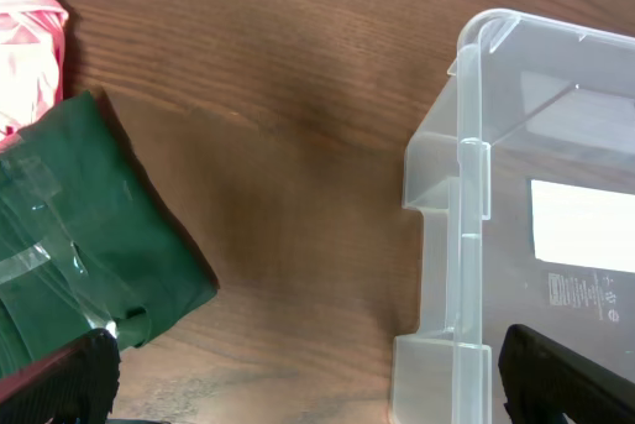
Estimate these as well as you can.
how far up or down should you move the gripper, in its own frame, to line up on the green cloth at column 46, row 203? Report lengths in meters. Shift 0.037 meters down.
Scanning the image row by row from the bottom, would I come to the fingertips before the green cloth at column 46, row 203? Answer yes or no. Yes.
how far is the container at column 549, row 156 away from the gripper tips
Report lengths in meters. Estimated at 0.354 meters.
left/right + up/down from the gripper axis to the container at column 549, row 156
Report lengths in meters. Go 0.224 meters right and 0.045 meters down.
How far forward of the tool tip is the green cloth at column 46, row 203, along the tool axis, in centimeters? Around 15.4 centimeters to go.
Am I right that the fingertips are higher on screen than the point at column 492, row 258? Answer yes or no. No.
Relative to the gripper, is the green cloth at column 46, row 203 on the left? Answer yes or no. yes
